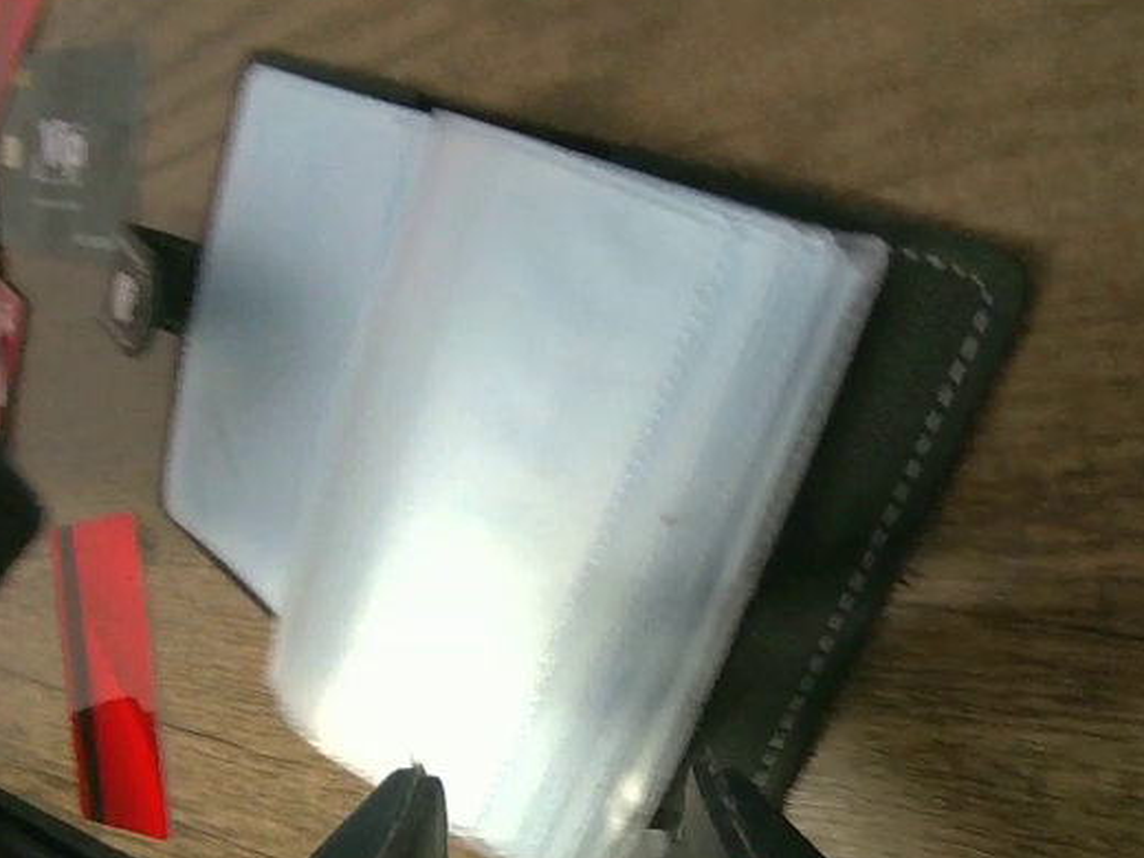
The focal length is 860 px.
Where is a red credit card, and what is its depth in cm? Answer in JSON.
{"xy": [102, 606], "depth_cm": 23.4}
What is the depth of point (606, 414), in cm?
11.0
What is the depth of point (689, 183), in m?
0.12
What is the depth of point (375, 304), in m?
0.13
